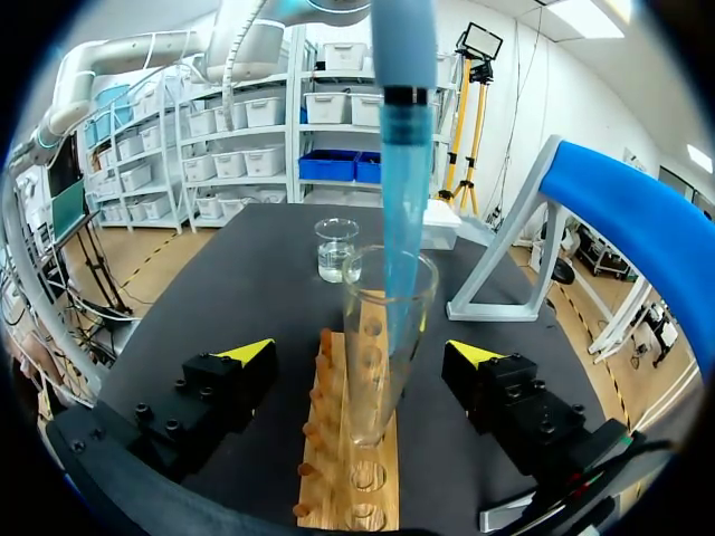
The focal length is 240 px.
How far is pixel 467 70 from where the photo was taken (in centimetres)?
106.1

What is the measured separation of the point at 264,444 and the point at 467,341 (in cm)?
27.0

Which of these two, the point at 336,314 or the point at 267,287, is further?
the point at 267,287

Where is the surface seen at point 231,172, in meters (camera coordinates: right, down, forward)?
(-1.106, -0.747, 1.682)

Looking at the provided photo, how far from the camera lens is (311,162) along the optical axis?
157.3 centimetres

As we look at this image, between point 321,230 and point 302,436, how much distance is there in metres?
0.27

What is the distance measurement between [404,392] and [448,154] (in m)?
1.62

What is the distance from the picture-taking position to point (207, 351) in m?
0.23

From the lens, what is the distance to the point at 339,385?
0.21m

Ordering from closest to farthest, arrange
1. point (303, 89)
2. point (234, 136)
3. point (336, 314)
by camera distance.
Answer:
point (336, 314) → point (303, 89) → point (234, 136)

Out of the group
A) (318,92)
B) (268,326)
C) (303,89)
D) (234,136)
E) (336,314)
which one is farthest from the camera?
(234,136)

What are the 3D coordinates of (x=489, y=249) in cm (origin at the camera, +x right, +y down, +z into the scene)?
(15.7, -1.3, 26.0)

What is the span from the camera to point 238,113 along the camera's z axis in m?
1.44

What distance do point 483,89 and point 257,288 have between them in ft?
6.59

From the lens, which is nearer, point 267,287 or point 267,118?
point 267,287

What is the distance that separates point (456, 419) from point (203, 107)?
293.1 centimetres

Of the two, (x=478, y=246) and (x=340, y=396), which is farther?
(x=478, y=246)

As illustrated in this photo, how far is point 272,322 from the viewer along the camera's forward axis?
289 millimetres

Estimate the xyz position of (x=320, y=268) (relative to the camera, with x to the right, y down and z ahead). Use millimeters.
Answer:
(-67, 13, 370)

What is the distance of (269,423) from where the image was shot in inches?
6.94

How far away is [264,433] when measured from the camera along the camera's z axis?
0.544 feet

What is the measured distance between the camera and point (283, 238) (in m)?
0.47

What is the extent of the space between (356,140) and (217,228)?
1645 mm
